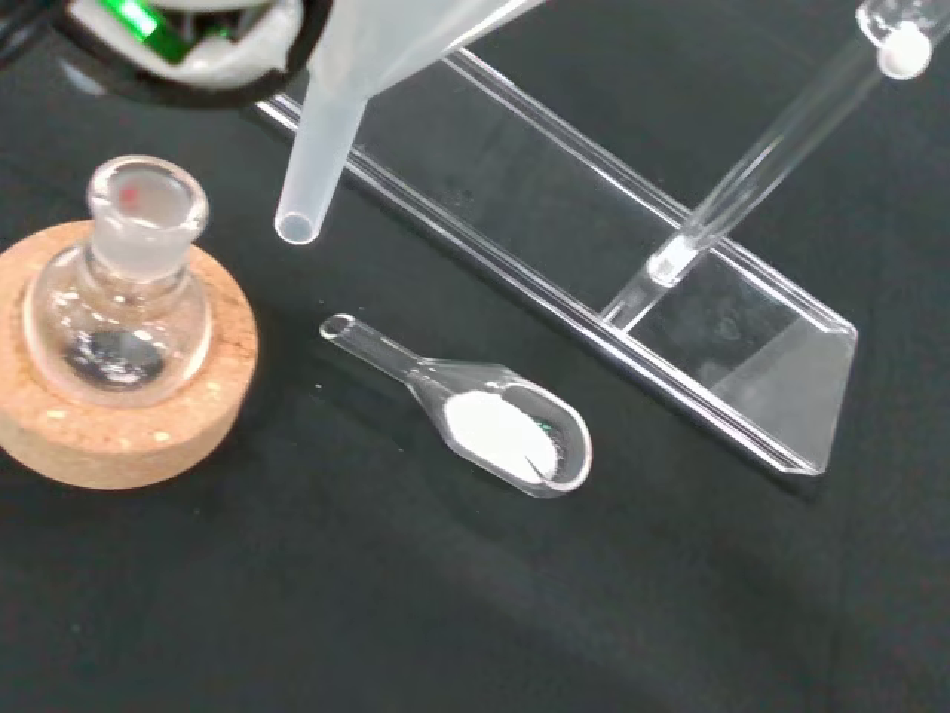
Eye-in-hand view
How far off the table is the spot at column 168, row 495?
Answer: about 0.0 cm
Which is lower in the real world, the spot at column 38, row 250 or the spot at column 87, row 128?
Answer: the spot at column 87, row 128
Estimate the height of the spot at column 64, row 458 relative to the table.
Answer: about 1.8 cm
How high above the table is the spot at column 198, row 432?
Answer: about 2.8 cm
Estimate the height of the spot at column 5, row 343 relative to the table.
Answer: about 2.8 cm
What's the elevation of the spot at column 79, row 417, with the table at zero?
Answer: about 2.9 cm
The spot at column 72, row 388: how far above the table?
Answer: about 3.0 cm
